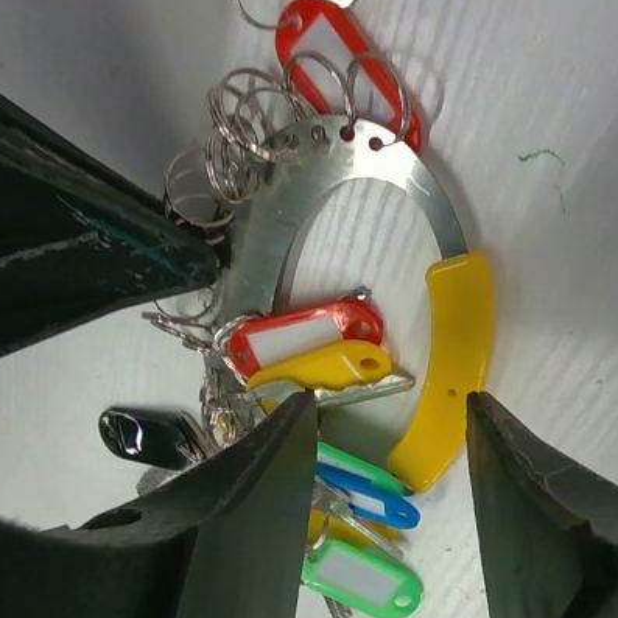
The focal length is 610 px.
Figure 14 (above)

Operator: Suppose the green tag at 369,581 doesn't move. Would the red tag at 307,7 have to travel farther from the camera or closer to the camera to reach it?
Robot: farther
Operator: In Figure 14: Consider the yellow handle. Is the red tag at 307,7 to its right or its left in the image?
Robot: left
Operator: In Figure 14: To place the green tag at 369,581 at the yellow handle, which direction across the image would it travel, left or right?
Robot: right
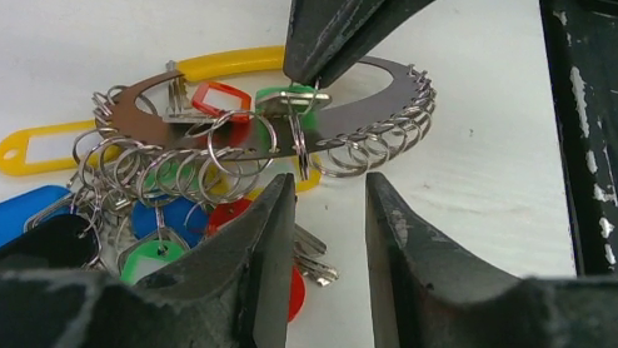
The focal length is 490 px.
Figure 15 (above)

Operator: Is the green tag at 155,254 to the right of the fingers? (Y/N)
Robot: N
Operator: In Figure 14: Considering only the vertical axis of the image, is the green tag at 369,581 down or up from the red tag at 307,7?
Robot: down
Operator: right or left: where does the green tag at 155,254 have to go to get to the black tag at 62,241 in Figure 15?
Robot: left
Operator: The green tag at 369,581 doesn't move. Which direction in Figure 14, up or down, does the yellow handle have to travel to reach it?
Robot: down
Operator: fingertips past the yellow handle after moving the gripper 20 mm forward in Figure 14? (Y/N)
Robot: N
